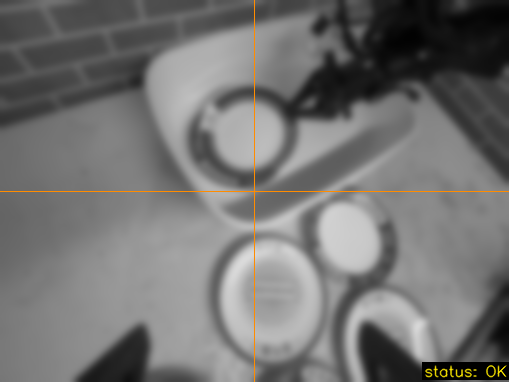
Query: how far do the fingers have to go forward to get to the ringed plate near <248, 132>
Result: Approximately 0.355 metres
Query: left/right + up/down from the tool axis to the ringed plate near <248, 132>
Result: 0.012 metres to the left, then 0.016 metres up
